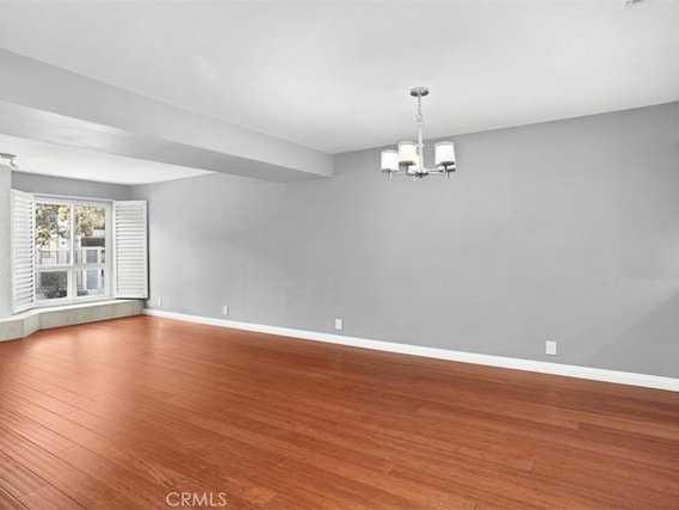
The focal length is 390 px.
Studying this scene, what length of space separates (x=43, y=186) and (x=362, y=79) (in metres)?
6.68

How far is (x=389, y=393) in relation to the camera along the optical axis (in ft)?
11.8

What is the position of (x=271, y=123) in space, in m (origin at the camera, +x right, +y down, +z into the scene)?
(-0.71, -1.38, 4.15)

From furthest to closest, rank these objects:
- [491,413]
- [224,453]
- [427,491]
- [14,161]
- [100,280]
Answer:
[100,280]
[14,161]
[491,413]
[224,453]
[427,491]

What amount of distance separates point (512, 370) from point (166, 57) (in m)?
4.23

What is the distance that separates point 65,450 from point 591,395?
4101 millimetres

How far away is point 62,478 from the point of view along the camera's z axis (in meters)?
2.31

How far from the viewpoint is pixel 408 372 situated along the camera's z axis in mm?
4209

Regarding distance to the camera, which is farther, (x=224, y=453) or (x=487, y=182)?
(x=487, y=182)

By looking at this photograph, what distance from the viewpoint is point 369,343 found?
17.2 feet

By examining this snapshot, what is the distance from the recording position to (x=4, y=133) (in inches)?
129

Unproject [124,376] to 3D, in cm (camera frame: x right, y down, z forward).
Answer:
(-224, 127, 415)

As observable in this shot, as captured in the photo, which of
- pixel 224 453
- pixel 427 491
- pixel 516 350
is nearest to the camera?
pixel 427 491

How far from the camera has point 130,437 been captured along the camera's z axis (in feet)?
9.20

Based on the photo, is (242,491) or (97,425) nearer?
(242,491)

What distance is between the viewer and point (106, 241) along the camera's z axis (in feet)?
26.7

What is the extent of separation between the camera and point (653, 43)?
248cm

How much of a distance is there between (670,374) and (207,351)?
4.98 meters

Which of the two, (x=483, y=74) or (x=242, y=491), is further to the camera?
(x=483, y=74)

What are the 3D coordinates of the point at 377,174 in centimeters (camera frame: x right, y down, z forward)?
(50, -104, 514)

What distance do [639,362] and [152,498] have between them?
410 centimetres

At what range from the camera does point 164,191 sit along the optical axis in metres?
7.76

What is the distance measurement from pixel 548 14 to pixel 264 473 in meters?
3.11
